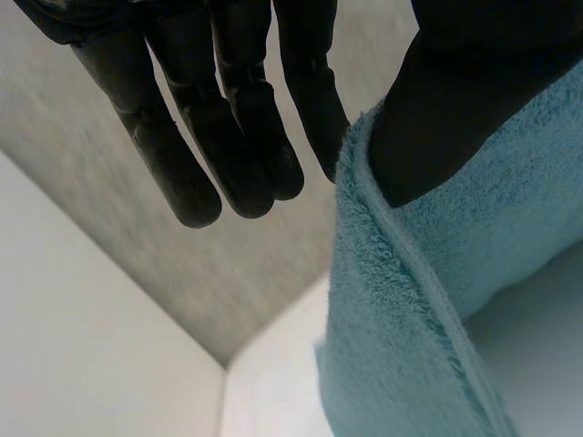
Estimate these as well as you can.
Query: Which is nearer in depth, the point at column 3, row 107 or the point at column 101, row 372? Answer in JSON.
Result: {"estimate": "point at column 101, row 372"}
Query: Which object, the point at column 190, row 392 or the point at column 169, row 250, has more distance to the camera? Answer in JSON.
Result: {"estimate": "point at column 169, row 250"}
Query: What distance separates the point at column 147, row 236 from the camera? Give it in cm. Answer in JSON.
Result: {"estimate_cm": 64.2}
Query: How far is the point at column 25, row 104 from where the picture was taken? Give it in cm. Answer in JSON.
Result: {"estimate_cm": 59.1}
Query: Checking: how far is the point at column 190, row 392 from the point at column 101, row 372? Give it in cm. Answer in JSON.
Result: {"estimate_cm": 14.3}
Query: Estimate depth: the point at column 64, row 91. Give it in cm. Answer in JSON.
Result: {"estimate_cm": 59.5}
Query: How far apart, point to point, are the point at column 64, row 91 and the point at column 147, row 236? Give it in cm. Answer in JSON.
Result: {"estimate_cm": 27.8}
